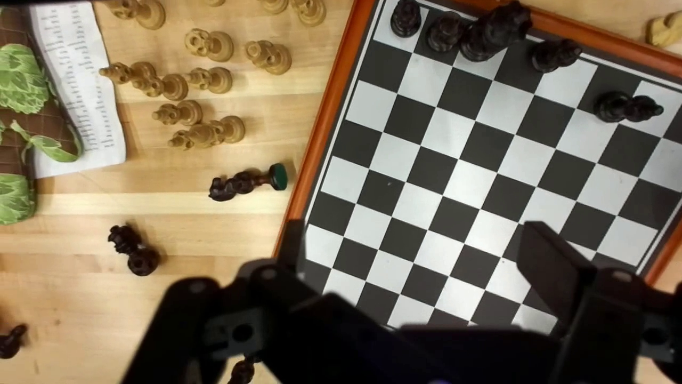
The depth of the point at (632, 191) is 0.368 m.
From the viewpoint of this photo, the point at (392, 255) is 0.417 m away.
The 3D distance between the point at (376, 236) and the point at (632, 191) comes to 0.246 m.
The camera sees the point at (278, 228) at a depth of 0.449 m.
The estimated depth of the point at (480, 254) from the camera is 0.403 m.
